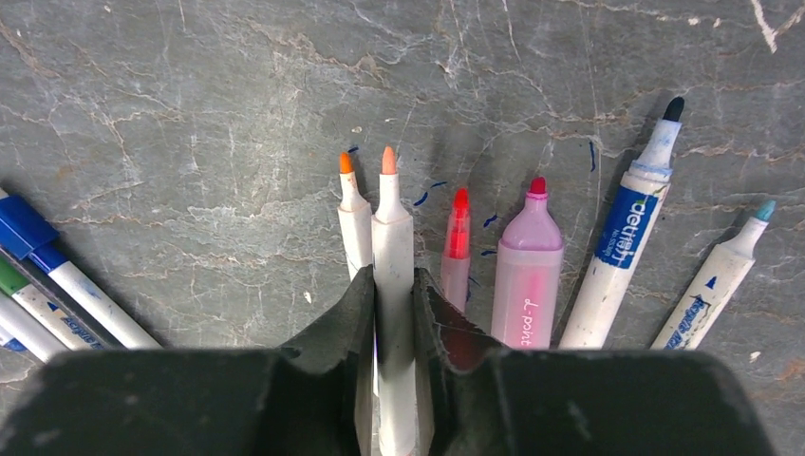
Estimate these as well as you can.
[request] Looking at the image, is the dark blue pen cap at [26, 230] situated on the gripper's left or right?
[reply] left
[request] Report the distance the dark blue pen cap at [26, 230] lies ahead of the fingertips along the gripper's heading.
[reply] 2.3cm
